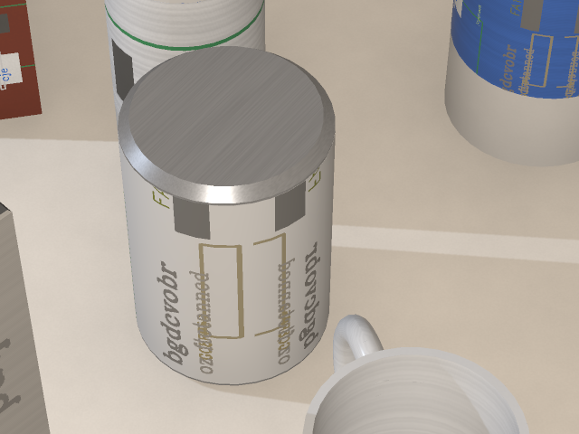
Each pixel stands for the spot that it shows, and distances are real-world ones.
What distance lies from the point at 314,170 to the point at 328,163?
0.041 feet

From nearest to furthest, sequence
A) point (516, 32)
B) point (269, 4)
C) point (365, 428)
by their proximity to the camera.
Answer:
point (365, 428)
point (516, 32)
point (269, 4)

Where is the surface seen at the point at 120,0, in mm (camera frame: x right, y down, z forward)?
(-61, -78, 649)

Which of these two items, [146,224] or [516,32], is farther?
[516,32]

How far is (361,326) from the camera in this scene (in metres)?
0.594

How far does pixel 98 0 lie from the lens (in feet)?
2.650

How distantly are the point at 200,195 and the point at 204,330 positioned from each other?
0.233ft

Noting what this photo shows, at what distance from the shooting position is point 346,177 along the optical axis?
73.8 cm

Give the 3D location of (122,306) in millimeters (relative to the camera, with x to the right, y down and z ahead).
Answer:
(-64, 35, 694)

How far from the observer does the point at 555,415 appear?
0.662 m

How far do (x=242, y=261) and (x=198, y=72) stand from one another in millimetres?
68

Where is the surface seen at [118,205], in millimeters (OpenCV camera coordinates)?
(-69, -5, 728)

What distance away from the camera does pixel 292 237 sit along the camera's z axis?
2.010 ft

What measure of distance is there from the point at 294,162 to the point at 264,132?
1.7 cm

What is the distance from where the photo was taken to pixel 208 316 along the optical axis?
635mm

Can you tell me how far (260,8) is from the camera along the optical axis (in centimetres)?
66.7

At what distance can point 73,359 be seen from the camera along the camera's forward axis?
678 mm

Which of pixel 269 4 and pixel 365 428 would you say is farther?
pixel 269 4

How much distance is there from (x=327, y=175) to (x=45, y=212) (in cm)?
15.9

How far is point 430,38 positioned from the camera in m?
0.793

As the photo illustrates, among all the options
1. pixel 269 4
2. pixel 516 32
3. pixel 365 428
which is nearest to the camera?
pixel 365 428

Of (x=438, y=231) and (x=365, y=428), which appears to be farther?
(x=438, y=231)
